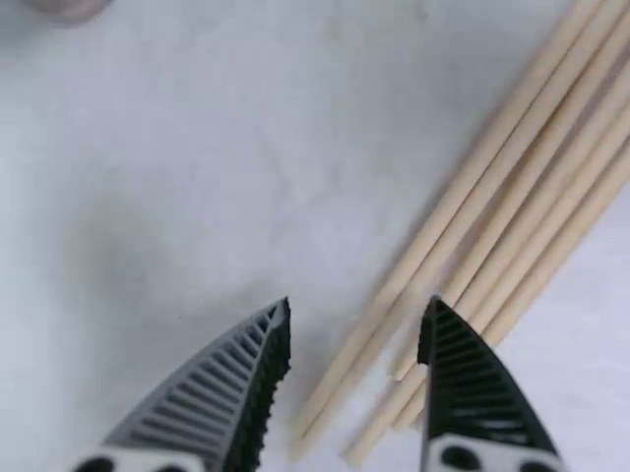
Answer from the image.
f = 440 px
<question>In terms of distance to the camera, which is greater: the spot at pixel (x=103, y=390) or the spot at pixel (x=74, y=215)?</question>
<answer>The spot at pixel (x=103, y=390)</answer>
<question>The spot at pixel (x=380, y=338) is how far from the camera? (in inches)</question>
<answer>Approximately 5.9 in</answer>
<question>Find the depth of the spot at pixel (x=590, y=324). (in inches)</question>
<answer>Approximately 5.5 in</answer>
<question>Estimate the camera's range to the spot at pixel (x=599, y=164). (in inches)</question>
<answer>Approximately 4.9 in</answer>
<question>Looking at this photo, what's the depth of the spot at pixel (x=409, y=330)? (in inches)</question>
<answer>Approximately 5.8 in</answer>
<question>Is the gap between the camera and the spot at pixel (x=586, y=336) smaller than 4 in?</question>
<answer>No</answer>
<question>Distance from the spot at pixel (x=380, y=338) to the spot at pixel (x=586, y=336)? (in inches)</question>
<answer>Approximately 2.5 in</answer>
